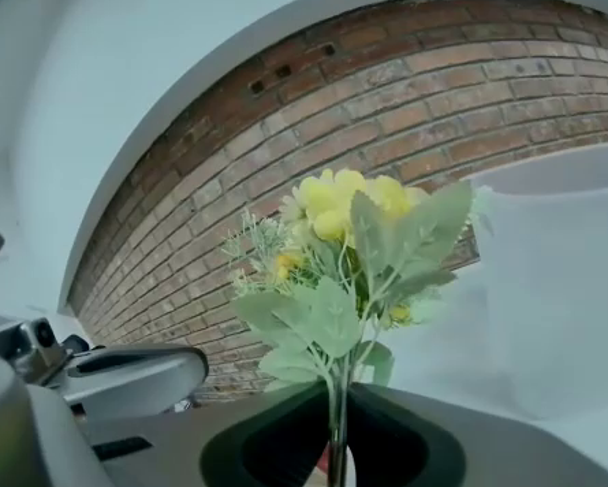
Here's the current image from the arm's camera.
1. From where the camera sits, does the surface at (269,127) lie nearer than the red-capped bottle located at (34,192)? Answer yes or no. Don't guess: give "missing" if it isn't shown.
missing
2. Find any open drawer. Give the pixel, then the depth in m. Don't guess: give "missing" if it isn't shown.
missing
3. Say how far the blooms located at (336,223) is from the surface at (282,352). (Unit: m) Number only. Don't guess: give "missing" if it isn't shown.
0.078
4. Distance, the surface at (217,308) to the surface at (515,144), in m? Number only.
0.996
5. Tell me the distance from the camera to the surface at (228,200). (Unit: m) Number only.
0.569
